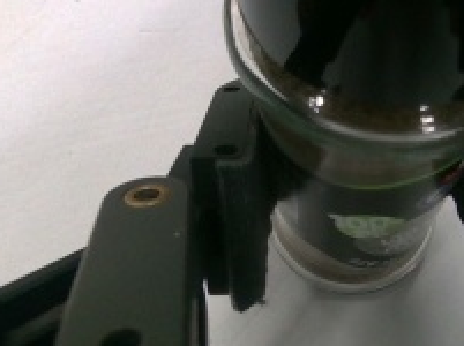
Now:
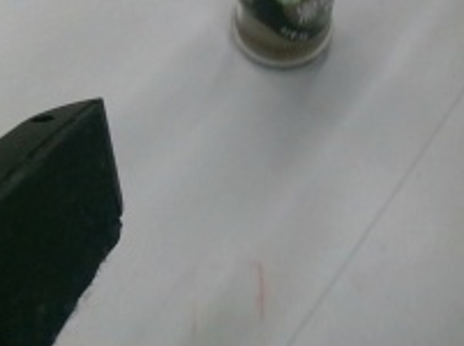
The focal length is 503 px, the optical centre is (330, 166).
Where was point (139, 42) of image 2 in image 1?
hidden
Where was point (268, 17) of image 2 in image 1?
[331, 248]
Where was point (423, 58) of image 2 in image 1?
out of view
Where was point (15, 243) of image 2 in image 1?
on the gripper
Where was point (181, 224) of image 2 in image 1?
out of view
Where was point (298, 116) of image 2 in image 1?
out of view
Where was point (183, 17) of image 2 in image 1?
hidden
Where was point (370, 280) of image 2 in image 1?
out of view
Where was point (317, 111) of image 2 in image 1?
out of view
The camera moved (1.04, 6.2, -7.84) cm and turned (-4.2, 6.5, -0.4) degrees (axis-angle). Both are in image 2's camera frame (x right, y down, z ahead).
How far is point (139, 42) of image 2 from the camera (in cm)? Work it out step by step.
Same point in image 1: hidden, so can't triangulate
Depth by eye: about 20.3 cm
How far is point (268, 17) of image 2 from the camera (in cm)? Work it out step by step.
Same point in image 1: (331, 248)
Lens distortion: small
Corrected for the turn = (331, 248) rotated by (4.2, -6.5, 0.4) degrees = (273, 211)
Parallax in y = 211 - 17 = 194 px
Pixels from centre = 211 - 166 = 45 px
Depth = (focal length * move down - pixels from centre * move ahead) / parallax = (503 * 6.2 - 45 * (-7.84)) / 194 = (3118.6 - (-352.8)) / 194 = 3471.4 / 194 = 17.9 cm
